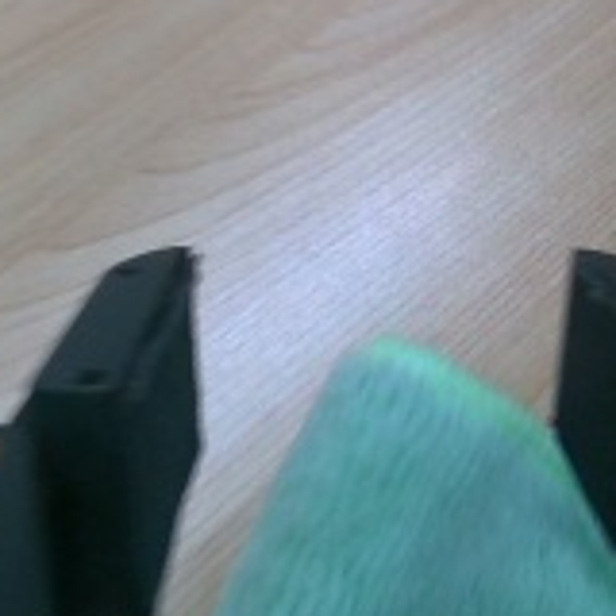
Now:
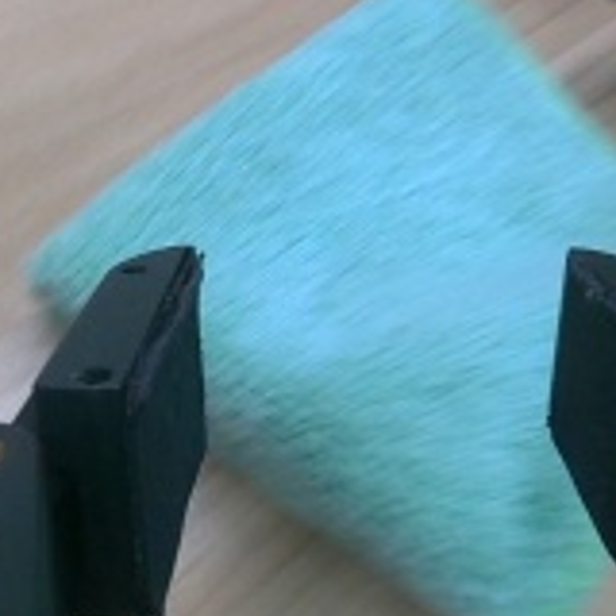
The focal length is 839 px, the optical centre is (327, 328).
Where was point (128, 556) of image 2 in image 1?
on the gripper
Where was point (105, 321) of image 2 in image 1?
on the gripper
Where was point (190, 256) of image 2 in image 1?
on the gripper
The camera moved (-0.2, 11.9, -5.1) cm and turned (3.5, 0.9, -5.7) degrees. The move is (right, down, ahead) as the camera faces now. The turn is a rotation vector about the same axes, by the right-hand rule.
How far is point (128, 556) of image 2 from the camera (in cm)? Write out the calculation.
Same point in image 1: it moves with the camera, so can't triangulate
Estimated depth: about 8.0 cm
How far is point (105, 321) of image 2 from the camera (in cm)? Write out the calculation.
Same point in image 1: it moves with the camera, so can't triangulate
Estimated depth: about 8.8 cm
